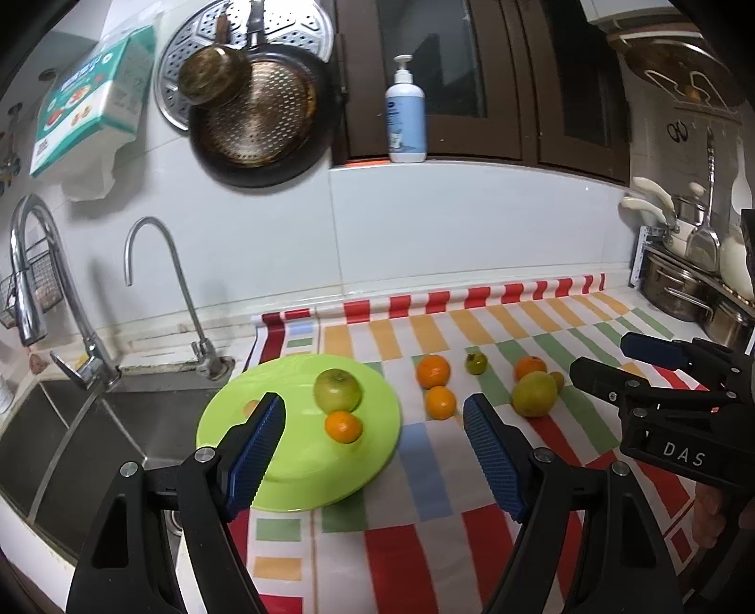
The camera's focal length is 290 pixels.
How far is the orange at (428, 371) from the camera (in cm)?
32.3
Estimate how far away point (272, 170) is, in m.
0.342
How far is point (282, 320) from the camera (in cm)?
46.1
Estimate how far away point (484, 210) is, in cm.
43.6
